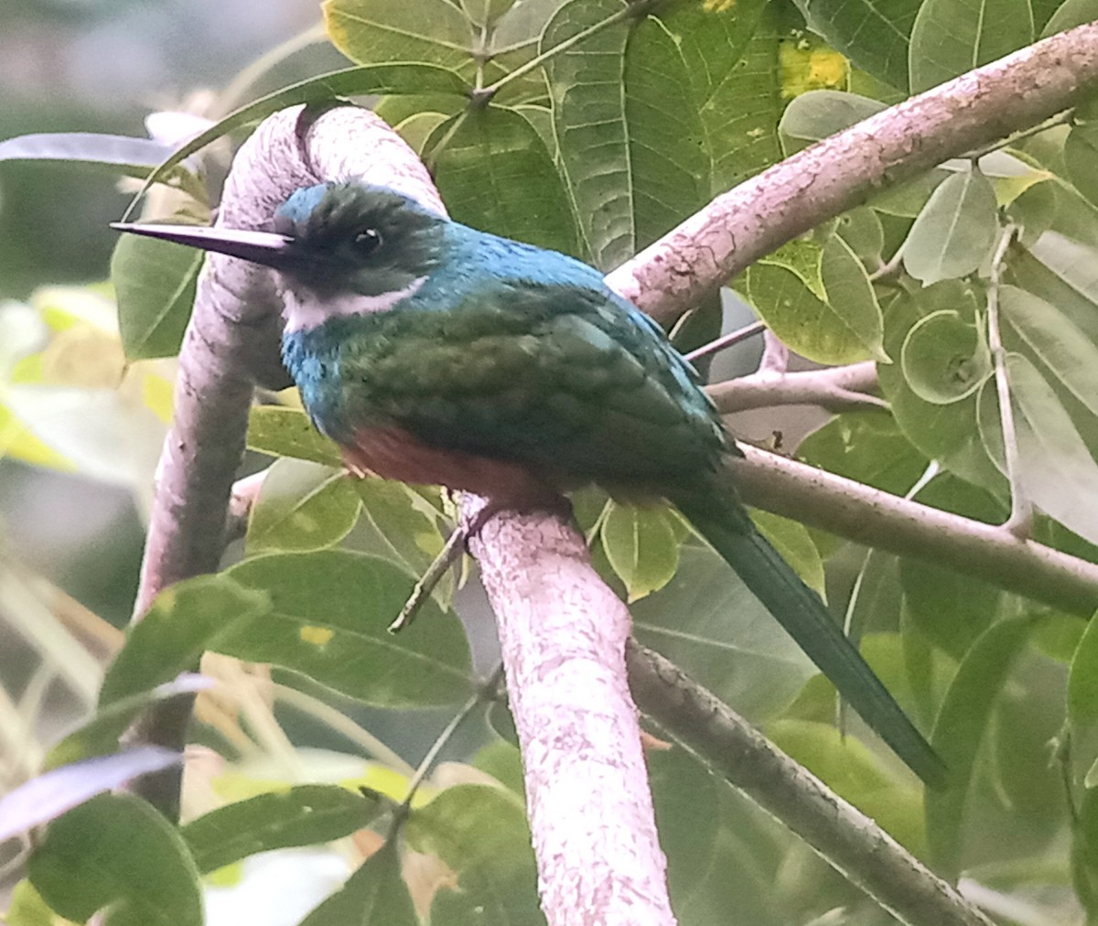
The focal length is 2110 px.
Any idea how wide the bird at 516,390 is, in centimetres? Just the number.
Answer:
6
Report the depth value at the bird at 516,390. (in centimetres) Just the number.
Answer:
47
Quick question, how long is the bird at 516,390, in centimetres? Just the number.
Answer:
23
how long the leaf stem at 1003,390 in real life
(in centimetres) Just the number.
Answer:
7
